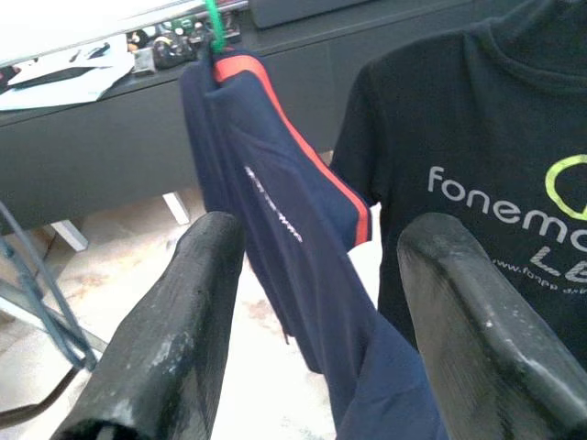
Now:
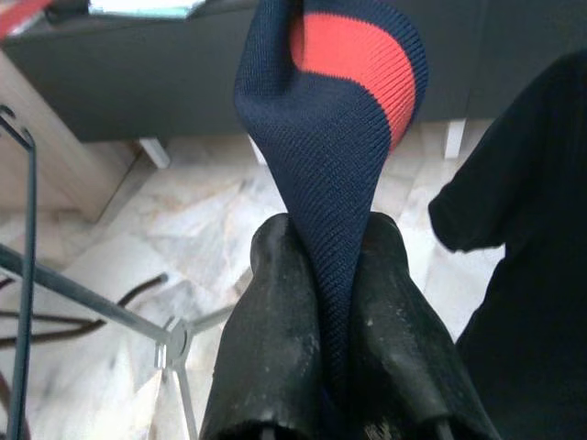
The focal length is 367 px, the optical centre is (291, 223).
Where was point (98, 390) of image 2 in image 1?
out of view
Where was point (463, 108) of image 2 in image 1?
[336, 138]
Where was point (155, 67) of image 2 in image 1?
[67, 149]
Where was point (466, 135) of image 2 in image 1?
hidden
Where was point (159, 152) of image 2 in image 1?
[75, 234]
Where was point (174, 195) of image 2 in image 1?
[99, 272]
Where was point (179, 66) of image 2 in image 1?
[91, 145]
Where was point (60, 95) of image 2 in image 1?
out of view
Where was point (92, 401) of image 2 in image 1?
out of view
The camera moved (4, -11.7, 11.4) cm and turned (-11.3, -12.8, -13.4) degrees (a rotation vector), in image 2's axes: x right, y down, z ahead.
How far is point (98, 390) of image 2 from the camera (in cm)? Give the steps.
Same point in image 1: out of view, so can't triangulate
Estimated depth ≈ 85.4 cm
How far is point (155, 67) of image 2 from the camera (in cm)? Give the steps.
Same point in image 1: (67, 149)
Lens distortion: small
Without the rotation = (67, 149) rotated by (11.3, 12.8, 13.4) degrees = (186, 41)
Shift in x = 186 - 155 = 31 px
Pixels from centre = 186 - 291 = -105 px
Depth = (focal length × move right - pixels from centre × move ahead) / shift = (367 × 4 - (-105) × 11.4) / 31 = (1468 - (-1197)) / 31 = 2665 / 31 = 86.0 cm
